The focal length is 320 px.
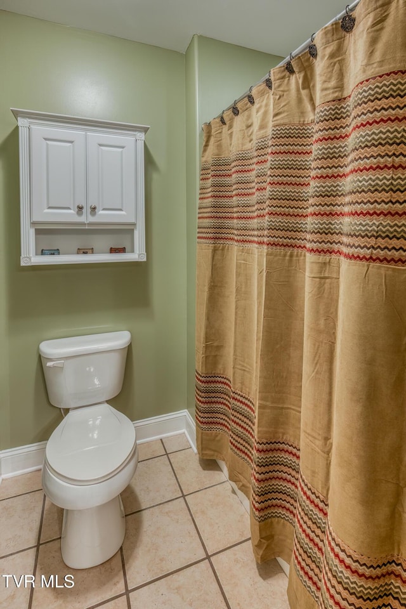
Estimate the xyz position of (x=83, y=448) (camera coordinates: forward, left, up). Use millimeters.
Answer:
(1381, 517, -621)

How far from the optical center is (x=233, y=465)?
152cm

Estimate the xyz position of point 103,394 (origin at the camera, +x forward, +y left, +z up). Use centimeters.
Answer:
(179, 56, -51)

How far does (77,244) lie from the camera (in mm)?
1814

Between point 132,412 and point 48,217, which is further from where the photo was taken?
point 132,412

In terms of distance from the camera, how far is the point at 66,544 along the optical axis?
1316mm

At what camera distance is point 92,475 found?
1228 millimetres

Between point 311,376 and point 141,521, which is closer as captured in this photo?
point 311,376

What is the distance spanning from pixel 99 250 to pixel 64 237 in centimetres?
20

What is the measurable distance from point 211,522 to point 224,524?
0.06m

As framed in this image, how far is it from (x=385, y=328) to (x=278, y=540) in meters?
1.02

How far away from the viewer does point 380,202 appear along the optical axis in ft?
2.27

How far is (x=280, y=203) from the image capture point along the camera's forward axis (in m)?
1.06

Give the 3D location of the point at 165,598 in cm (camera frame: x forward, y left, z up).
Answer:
(120, 14, -110)

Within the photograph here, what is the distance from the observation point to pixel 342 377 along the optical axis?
0.77 meters

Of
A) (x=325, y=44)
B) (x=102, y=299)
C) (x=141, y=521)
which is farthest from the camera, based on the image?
(x=102, y=299)

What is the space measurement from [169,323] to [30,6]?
1.79 meters

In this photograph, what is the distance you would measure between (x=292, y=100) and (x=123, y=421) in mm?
1520

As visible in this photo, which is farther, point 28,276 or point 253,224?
point 28,276

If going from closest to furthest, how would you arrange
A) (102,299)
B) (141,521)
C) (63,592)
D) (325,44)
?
(325,44)
(63,592)
(141,521)
(102,299)

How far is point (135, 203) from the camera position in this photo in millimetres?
1754

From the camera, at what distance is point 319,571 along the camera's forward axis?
0.93 metres

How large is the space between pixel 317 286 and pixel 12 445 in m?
1.88
